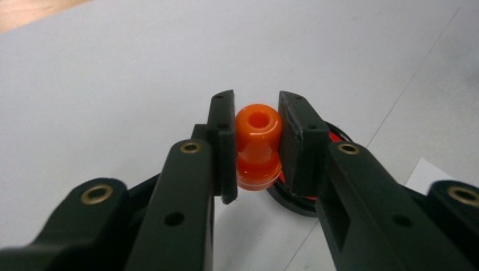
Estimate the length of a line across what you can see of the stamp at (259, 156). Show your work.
Real span ≈ 3.8 cm
Endpoints: (259, 104), (259, 190)
Span in the image = 190 - 104 = 86 px
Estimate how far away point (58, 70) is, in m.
0.193
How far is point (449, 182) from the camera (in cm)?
6.5
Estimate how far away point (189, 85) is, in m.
0.198
